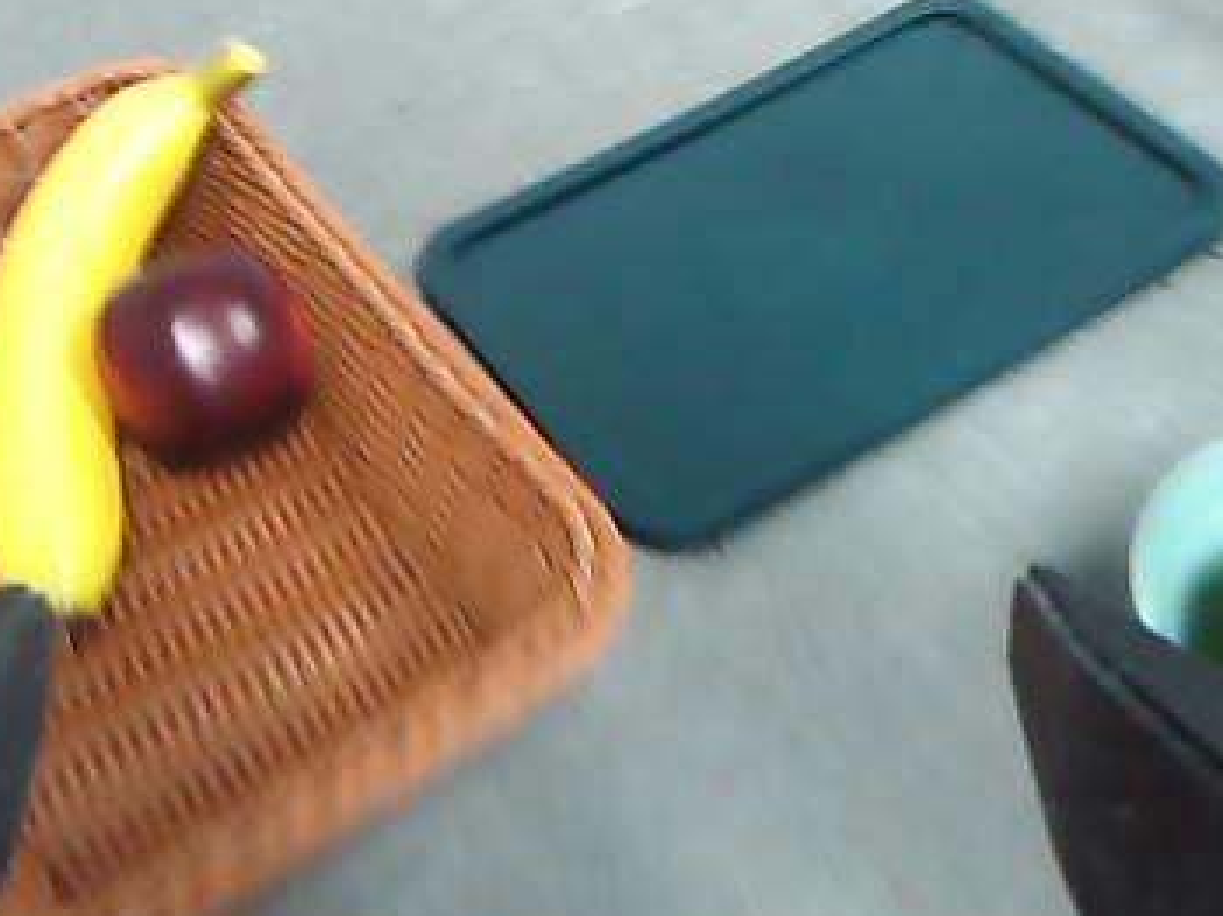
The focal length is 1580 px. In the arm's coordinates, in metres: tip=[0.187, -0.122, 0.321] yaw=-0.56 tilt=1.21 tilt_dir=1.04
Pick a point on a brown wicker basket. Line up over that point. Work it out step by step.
Brown wicker basket: pixel (358, 596)
Going straight down, the gripper lands: below the picture
Gap right in the picture ≈ -0.076 m
Gap up in the picture ≈ 0.208 m
Picture right, in the arm's axes = (cos(yaw), sin(yaw)) = (cos(-0.56), sin(-0.56)) = (0.847, -0.531)
Picture up, in the arm's axes = (-sin(yaw), cos(yaw)) = (0.531, 0.847)
Move = gap right × picture right + gap up × picture up = -0.076 × (0.847, -0.531) + 0.208 × (0.531, 0.847) = (0.046, 0.217) m
Goal = tip + move = (0.187, -0.122) + (0.046, 0.217) = (0.233, 0.095) m
Distance to move = √(0.046² + 0.217²) = 0.222 m
Lined up already (within 0.02 m)? 0.222 ≥ 0.02, so no
